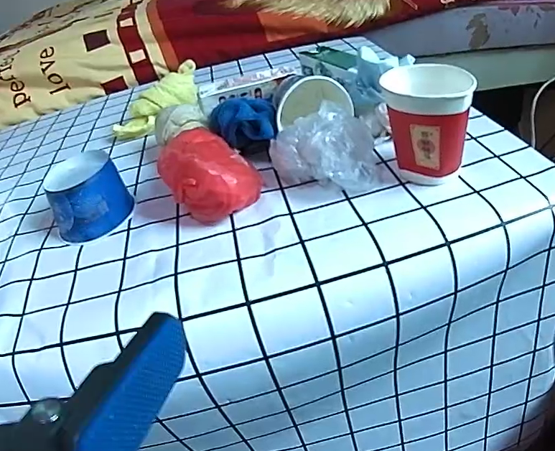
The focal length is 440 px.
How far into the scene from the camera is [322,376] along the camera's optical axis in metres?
0.303

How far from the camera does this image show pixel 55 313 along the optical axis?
11.63 inches

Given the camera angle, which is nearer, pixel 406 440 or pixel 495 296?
pixel 495 296

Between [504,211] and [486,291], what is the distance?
0.063 metres

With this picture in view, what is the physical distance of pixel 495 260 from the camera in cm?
28.2

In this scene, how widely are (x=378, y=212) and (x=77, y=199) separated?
244 mm

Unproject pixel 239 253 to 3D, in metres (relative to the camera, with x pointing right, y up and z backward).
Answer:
(-0.027, -0.020, -0.312)

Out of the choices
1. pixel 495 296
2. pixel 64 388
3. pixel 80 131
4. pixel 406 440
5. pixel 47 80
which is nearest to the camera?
pixel 64 388

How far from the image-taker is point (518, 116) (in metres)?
1.010

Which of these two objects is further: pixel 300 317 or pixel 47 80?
pixel 47 80

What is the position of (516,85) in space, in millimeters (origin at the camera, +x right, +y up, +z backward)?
(555, 329, -885)

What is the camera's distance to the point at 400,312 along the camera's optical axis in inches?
11.10

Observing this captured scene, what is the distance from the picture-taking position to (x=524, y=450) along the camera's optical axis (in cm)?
46.4

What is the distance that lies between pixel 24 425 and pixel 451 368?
34.7 cm

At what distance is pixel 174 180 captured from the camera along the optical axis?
0.333 meters

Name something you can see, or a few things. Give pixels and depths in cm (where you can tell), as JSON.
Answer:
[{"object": "tipped white cup", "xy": [311, 98], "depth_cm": 37.5}, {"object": "red paper cup", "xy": [426, 121], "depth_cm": 29.0}, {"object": "blue cup", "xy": [89, 197], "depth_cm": 34.5}, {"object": "checked tablecloth", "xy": [306, 276], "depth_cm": 28.1}, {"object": "crumpled clear plastic wrap", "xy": [324, 151]}, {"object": "blue rag", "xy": [243, 121], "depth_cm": 37.8}]

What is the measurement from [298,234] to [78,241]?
19.8 cm

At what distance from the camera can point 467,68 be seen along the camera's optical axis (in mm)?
831
